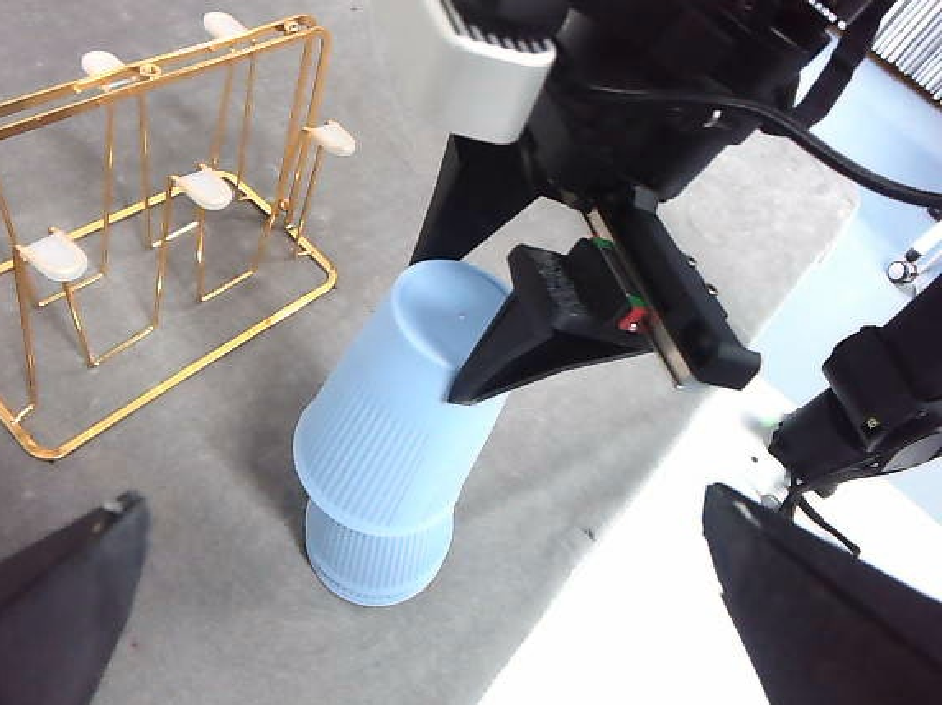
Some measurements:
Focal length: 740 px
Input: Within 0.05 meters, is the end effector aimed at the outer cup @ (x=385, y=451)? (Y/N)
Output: N
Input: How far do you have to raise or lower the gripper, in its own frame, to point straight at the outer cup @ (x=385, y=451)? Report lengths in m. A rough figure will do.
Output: 0.09 meters down
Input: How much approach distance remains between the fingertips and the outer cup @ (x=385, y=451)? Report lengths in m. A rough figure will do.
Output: 0.17 meters
